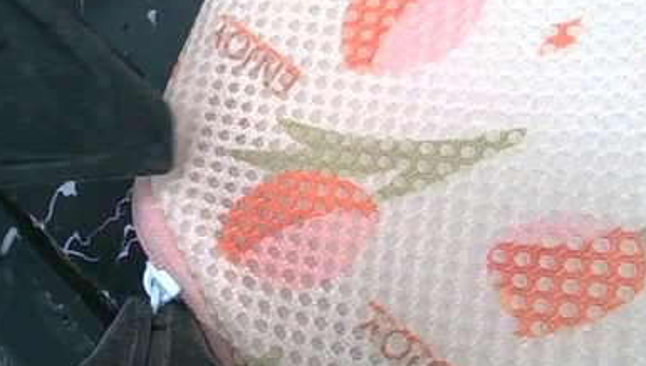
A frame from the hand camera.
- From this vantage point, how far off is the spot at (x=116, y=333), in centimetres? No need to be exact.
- 12 centimetres
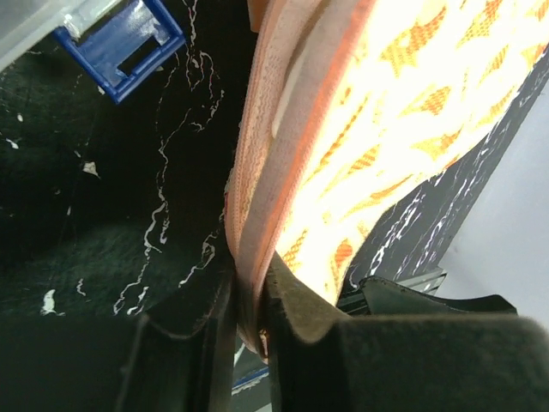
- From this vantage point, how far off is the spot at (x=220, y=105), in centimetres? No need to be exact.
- 16 centimetres
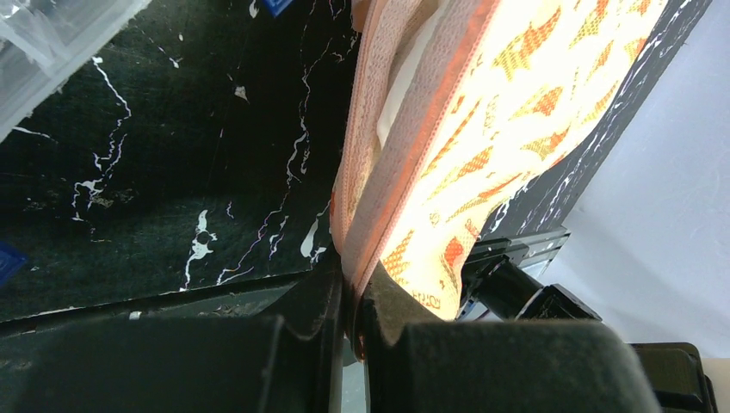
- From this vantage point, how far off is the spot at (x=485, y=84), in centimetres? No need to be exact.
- 14 centimetres
